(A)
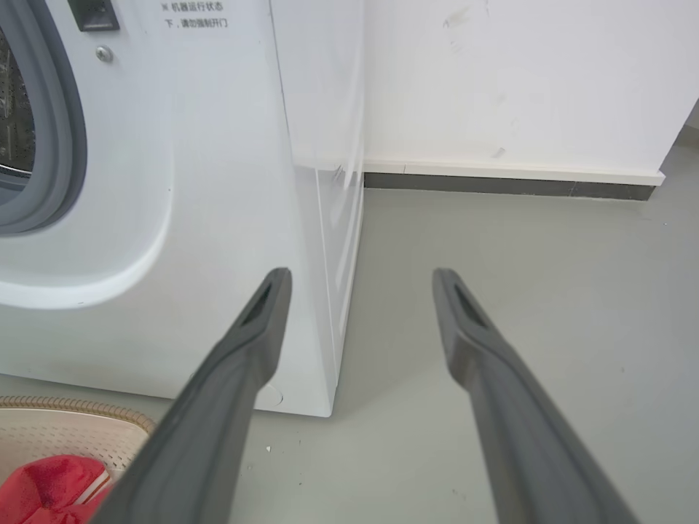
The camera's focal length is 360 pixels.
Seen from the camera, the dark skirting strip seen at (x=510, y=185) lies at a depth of 0.84 m.
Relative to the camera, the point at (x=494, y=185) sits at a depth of 0.84 m.
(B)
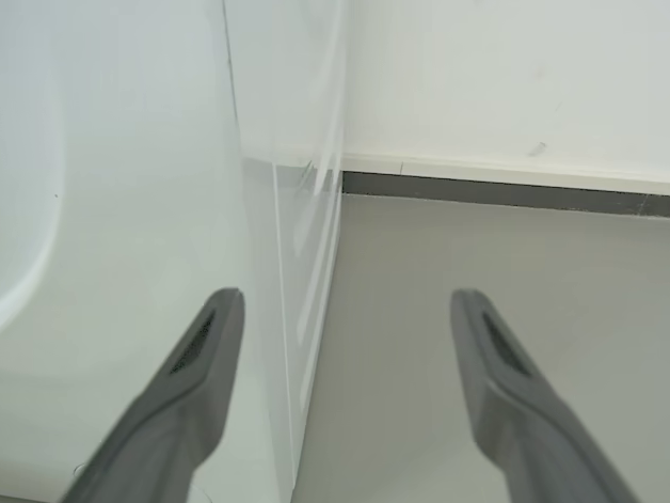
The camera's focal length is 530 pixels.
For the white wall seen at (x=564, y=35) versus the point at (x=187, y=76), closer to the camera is the point at (x=187, y=76).
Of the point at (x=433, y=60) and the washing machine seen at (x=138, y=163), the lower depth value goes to the washing machine seen at (x=138, y=163).
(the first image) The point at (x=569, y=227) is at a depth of 0.76 m.
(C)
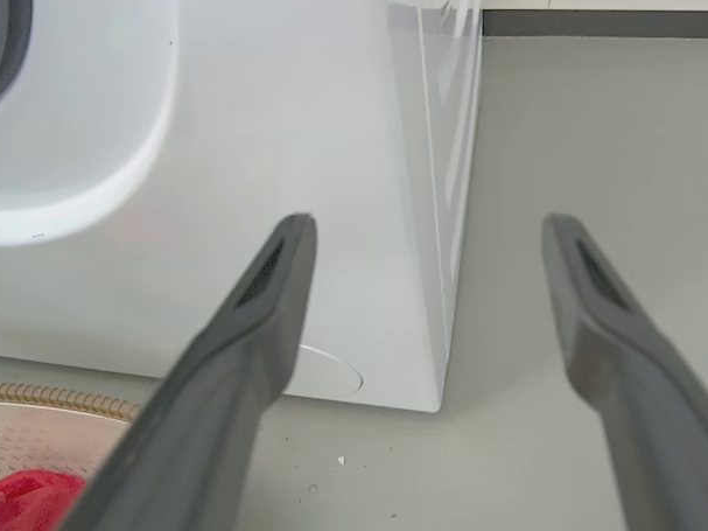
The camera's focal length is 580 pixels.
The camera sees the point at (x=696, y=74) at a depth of 0.69 m.
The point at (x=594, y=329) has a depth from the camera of 0.08 m.
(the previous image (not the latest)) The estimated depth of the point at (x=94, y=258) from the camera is 0.25 m.
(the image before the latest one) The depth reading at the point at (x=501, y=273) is 0.76 m.
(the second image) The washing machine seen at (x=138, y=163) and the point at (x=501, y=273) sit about 0.63 m from each other.
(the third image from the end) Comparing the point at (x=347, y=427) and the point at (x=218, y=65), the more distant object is the point at (x=347, y=427).
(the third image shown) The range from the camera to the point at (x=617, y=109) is 0.68 m.
